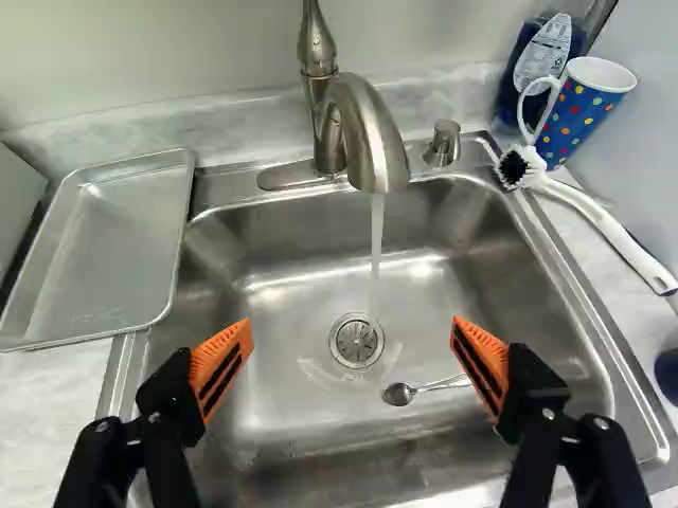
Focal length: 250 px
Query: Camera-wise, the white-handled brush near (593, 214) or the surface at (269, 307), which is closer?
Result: The white-handled brush near (593, 214)
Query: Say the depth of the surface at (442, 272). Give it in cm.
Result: Roughly 55.7 cm
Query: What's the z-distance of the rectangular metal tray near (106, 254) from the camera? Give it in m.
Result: Roughly 0.368 m
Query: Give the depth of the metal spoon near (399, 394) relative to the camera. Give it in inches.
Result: Roughly 18.4 in
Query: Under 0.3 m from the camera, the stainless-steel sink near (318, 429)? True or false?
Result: False
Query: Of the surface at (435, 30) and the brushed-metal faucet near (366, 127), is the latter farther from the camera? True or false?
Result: False
